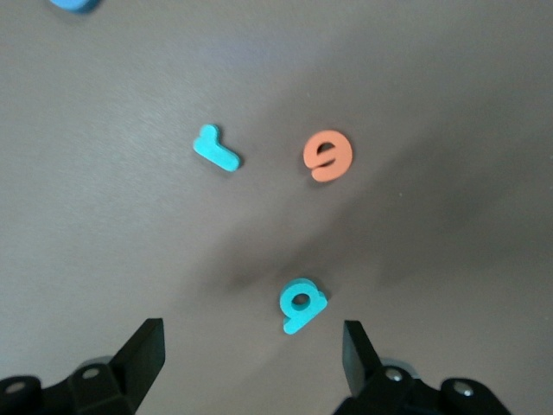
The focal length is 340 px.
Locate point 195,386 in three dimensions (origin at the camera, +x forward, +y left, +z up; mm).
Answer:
(215, 54, -115)

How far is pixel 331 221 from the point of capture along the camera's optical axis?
19.1cm

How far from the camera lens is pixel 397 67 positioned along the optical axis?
173 mm

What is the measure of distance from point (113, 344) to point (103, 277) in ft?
0.148

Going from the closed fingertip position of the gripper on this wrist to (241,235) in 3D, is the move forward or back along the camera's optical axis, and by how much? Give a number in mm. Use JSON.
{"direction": "forward", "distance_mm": 29}

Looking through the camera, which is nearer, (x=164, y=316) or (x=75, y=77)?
(x=75, y=77)

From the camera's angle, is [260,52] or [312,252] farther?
[312,252]

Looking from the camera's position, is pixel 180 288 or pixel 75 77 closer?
pixel 75 77

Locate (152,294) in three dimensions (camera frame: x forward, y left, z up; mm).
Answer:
(201, 76, -51)

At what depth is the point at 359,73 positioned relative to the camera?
17.3 cm

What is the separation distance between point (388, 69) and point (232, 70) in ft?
0.265

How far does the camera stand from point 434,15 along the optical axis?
16.7cm

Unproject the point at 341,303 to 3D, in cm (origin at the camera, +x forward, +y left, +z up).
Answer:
(20.3, -3.8, -5.8)

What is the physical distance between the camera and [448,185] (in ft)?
0.614

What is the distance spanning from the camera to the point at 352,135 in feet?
0.592

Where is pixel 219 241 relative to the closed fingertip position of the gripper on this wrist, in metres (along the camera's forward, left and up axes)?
(0.030, 0.024, 0.041)

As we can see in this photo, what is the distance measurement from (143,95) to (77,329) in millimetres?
148

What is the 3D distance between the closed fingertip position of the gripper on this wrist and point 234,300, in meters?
0.042

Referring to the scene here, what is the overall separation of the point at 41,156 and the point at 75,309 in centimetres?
9.3

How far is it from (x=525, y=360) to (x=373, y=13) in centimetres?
23.0

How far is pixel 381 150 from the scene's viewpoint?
182 millimetres

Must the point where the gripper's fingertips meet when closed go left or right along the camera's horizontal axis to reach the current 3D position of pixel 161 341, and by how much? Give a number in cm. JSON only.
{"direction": "left", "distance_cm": 4.2}

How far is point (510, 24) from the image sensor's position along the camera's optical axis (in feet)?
0.552

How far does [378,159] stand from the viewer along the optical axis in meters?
0.183

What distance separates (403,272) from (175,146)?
15.0cm
